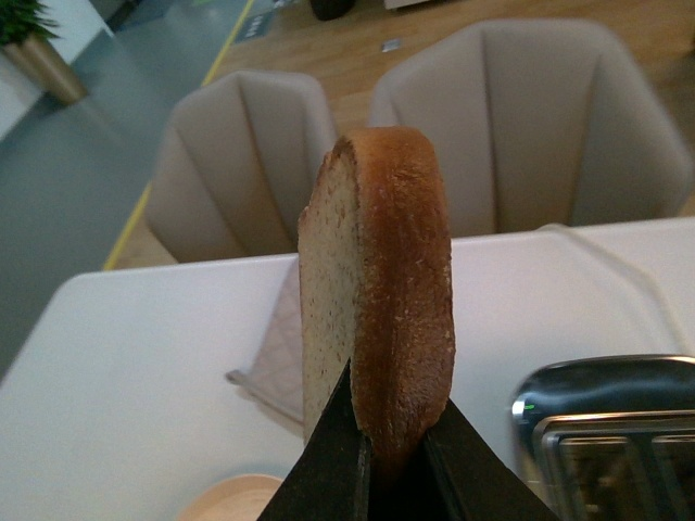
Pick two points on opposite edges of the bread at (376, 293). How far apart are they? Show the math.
Actual size ≈ 6.8 cm
Edges: (371, 129), (382, 487)
Size in pixels = √((382 - 371)² + (487 - 129)²) = 358 px
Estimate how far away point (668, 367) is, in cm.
28.0
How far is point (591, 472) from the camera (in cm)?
26.4
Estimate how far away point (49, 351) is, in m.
0.74
